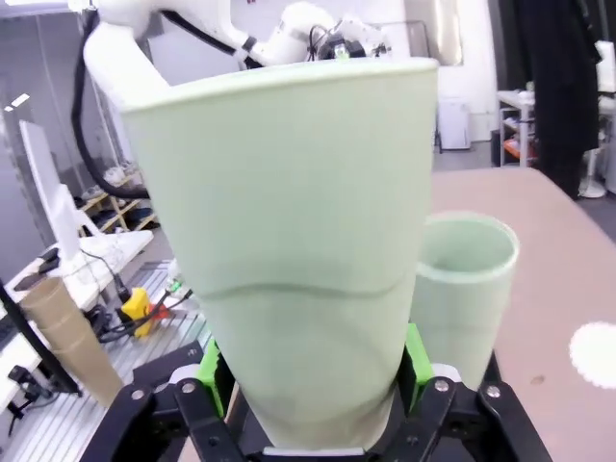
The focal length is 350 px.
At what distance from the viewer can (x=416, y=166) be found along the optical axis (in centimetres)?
6.8

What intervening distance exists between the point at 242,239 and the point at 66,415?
0.720 m

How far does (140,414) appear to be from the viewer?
82 mm

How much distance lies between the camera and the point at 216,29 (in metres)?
0.631

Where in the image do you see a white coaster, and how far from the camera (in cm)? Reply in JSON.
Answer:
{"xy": [597, 354], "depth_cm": 27.4}

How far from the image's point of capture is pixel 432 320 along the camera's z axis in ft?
0.760

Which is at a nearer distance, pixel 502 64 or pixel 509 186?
pixel 509 186

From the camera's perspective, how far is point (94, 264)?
88.6cm

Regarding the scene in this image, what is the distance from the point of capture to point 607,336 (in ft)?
0.939

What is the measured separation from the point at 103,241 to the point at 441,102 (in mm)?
3364

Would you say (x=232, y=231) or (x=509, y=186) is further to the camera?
(x=509, y=186)

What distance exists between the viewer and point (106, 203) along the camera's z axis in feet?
9.065

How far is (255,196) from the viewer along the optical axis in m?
0.061

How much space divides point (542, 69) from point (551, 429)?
6.410 ft

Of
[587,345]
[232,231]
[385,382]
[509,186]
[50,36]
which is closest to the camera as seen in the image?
[232,231]

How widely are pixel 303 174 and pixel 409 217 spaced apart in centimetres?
2.8

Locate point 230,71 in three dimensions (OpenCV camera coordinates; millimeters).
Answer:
(-942, -1919, 3591)

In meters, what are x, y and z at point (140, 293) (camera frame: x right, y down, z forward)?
(-0.379, 0.116, 0.694)
